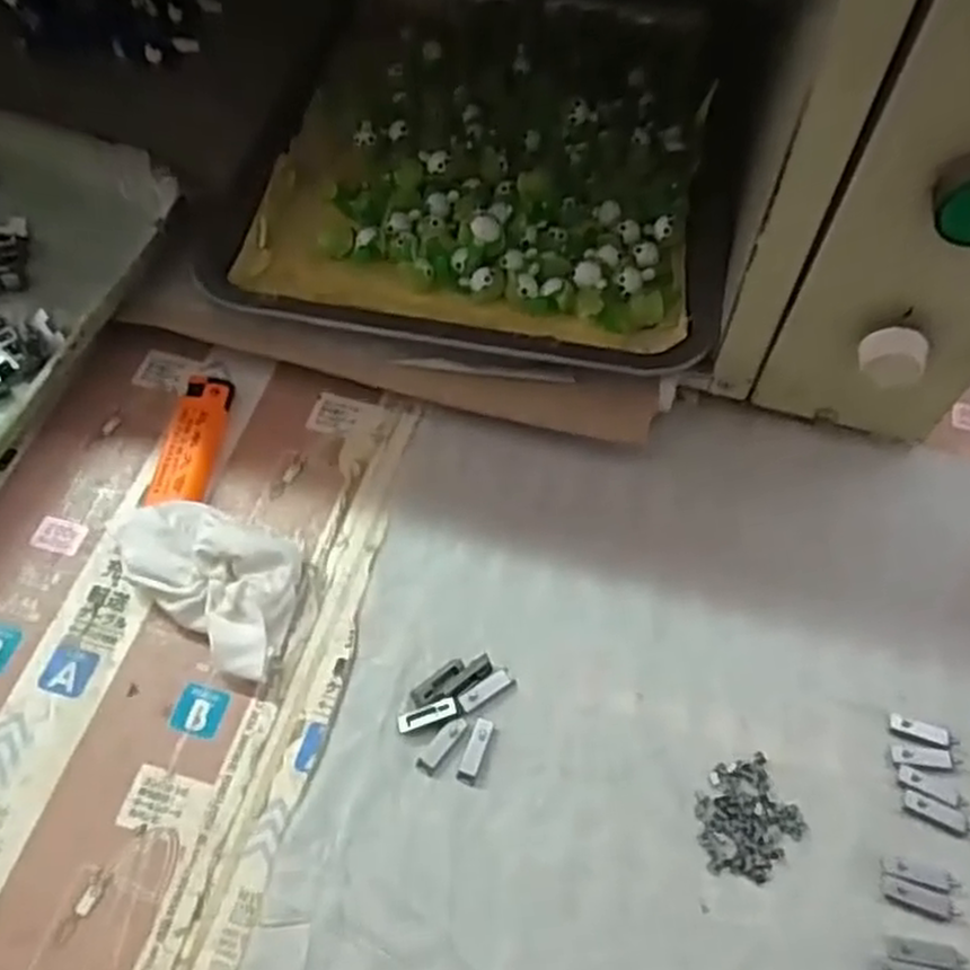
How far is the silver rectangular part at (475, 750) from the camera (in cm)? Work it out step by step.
Edge pixels: (487, 719), (464, 780)
Actual span ≈ 2.6 cm
Span in pixels = √((487 - 464)² + (780 - 719)²) = 65 px
Focal length ≈ 840 px
Depth = focal length × actual span / span in pixels = 840 × 2.6 / 65 = 33.6 cm
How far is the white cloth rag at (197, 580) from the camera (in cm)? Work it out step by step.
Edge pixels: (115, 539), (295, 612)
Actual span ≈ 8.4 cm
Span in pixels = √((295 - 115)² + (612 - 539)²) = 194 px
Depth = focal length × actual span / span in pixels = 840 × 8.4 / 194 = 36.4 cm
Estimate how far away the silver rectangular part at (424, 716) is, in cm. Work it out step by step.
Edge pixels: (397, 726), (456, 705)
Actual span ≈ 2.5 cm
Span in pixels = √((456 - 397)² + (726 - 705)²) = 63 px
Depth = focal length × actual span / span in pixels = 840 × 2.5 / 63 = 33.3 cm
